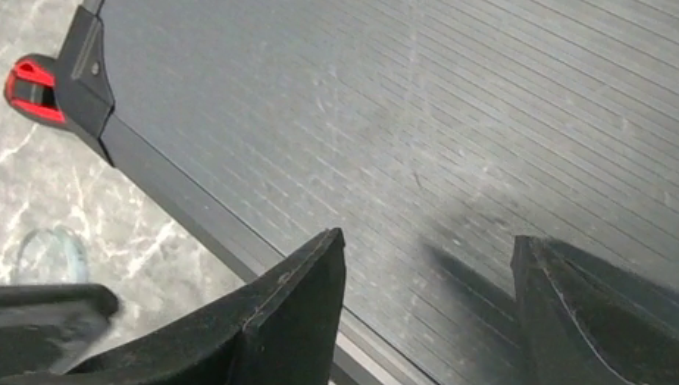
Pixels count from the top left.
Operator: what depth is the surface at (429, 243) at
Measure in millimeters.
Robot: Estimated at 161 millimeters.
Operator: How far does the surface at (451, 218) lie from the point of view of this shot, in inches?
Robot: Estimated at 6.2 inches.
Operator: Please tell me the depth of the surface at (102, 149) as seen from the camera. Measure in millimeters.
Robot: It's about 243 millimeters away.
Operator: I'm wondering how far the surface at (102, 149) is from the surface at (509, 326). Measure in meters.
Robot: About 0.162 meters apart.
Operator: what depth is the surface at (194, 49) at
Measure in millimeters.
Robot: 215 millimeters from the camera.
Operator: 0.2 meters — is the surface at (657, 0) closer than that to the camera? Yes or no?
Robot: Yes.
